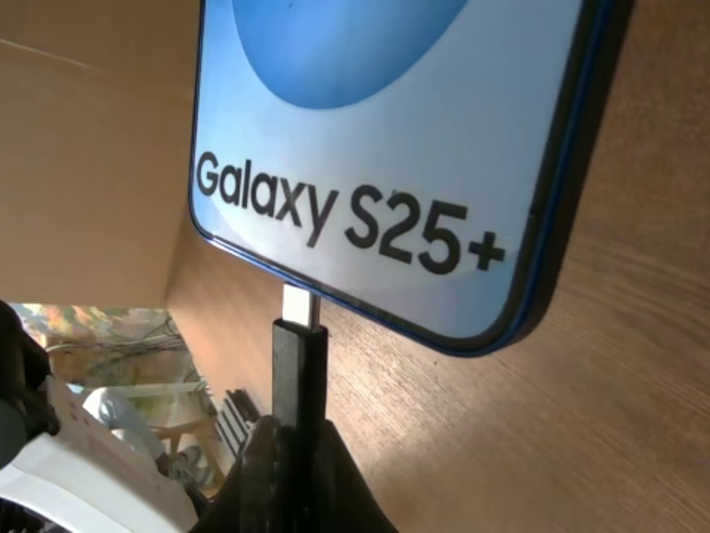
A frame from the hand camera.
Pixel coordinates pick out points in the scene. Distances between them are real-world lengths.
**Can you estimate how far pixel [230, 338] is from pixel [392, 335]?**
Approximately 32.0cm

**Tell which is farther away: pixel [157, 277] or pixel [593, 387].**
Pixel [157, 277]

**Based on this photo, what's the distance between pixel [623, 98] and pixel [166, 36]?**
Approximately 66.4cm

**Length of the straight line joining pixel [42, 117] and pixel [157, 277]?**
Approximately 32.9cm

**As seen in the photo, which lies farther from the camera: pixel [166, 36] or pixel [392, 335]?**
Pixel [166, 36]

